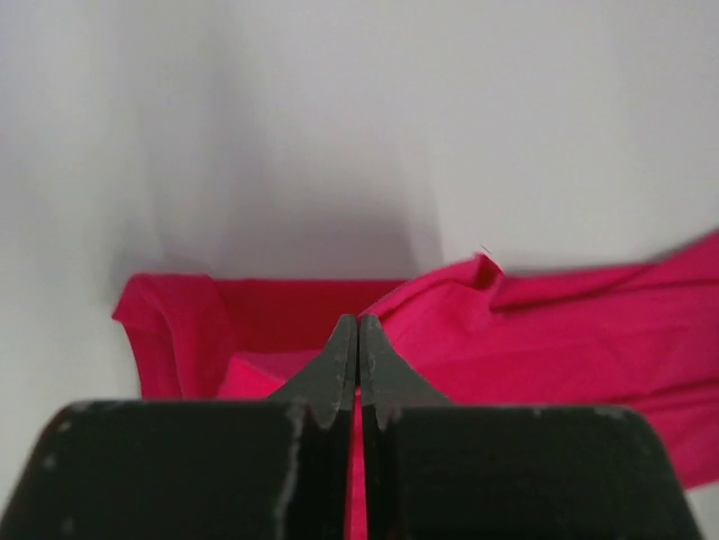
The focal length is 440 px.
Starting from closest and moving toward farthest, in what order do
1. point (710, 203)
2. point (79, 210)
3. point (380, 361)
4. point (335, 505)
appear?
point (335, 505) < point (380, 361) < point (79, 210) < point (710, 203)

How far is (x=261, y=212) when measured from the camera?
0.28m

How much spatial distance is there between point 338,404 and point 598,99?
377 millimetres

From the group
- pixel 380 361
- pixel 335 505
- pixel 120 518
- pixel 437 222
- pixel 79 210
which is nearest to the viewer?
pixel 120 518

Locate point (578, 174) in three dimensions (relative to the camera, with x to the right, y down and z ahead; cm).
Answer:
(17.7, -7.7, 35.1)

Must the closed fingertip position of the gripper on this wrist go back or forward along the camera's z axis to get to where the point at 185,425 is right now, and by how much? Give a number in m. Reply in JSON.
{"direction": "back", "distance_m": 0.115}

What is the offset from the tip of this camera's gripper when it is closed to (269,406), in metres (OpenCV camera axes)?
(-0.005, -0.007, -0.114)

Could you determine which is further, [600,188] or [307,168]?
[600,188]

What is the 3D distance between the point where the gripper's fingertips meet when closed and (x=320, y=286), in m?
0.14

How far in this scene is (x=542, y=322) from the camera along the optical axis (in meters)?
0.34

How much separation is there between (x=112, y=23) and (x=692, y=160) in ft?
1.52

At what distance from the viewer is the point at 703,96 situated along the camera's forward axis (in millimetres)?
389

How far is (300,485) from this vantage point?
0.04 m

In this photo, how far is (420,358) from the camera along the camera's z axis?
0.31m

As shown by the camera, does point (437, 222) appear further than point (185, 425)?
Yes

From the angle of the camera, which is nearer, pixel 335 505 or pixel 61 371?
pixel 335 505

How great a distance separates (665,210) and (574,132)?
0.393ft

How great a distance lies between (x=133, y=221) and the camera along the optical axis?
0.852ft

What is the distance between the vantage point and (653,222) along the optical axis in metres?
0.38

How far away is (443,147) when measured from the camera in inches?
12.36

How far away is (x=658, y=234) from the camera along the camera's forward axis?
1.253ft

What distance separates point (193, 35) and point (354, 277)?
0.581ft

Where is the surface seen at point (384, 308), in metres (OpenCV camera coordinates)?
(0.017, 0.024, 0.281)

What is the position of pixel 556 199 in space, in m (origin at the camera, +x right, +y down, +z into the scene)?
(0.157, -0.056, 0.346)

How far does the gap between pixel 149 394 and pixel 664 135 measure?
451 millimetres

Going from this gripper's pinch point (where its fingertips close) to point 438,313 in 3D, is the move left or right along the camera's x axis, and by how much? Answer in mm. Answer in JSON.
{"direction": "right", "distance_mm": 59}

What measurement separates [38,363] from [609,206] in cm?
42.1
